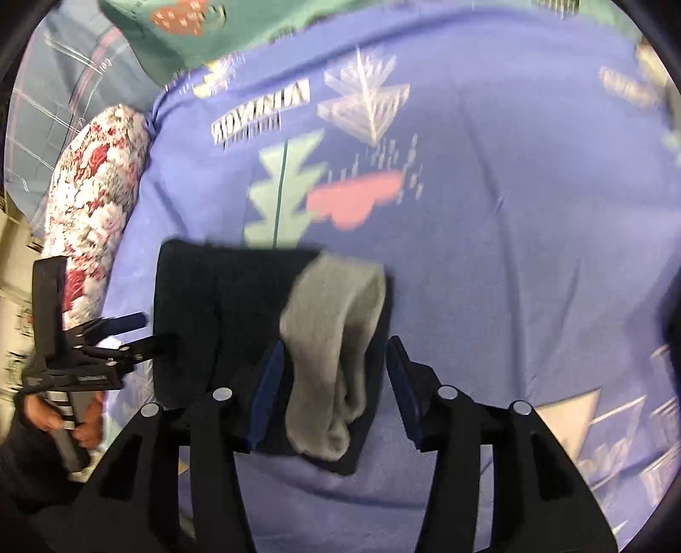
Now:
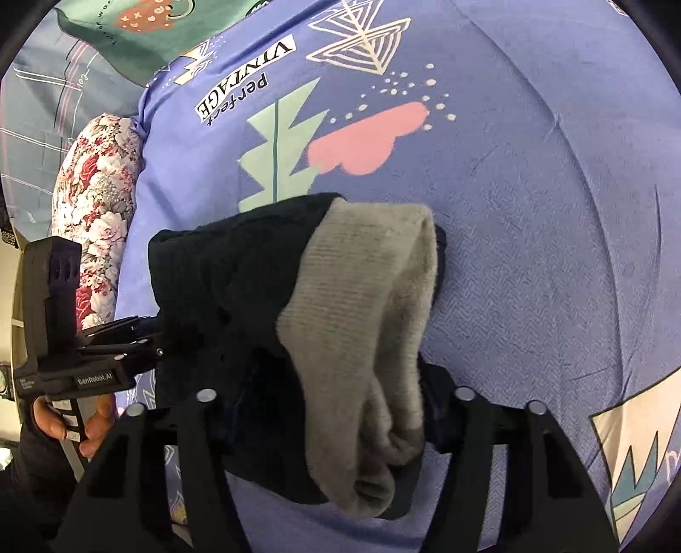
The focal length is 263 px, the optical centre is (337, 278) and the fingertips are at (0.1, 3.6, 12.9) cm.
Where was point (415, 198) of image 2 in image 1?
[381, 251]
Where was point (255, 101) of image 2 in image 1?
[267, 138]
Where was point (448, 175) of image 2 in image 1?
[407, 236]
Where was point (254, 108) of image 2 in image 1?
[266, 144]
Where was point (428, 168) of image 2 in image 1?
[395, 230]
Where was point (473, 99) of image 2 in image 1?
[440, 177]
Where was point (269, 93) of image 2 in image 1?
[281, 134]
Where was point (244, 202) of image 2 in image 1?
[248, 229]
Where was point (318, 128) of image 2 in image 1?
[317, 177]
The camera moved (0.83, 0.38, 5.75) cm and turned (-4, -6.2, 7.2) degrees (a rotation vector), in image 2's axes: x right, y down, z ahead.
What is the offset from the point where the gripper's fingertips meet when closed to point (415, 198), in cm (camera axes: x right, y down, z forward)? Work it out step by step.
In image 1: (381, 251)
Lens distortion: too large to triangulate
Depth ≈ 13.2 cm
Right of the camera ≈ 4.2 cm
Down from the camera ≈ -4.3 cm
Offset = (right, down, depth) − fingertips = (4.2, -4.3, 13.2) − (0.1, 3.6, 12.9) = (4.1, -7.9, 0.3) cm
Would the fingertips close on that exact spot? no
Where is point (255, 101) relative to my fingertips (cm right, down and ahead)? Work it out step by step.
In image 1: (267, 138)
Lens distortion: too large to triangulate
Depth ≈ 22.1 cm
Right of the camera ≈ -8.7 cm
Down from the camera ≈ -18.7 cm
Offset = (right, down, depth) − fingertips = (-8.7, -18.7, 22.1) − (0.1, 3.6, 12.9) = (-8.8, -22.3, 9.2) cm
Would the fingertips close on that exact spot? no
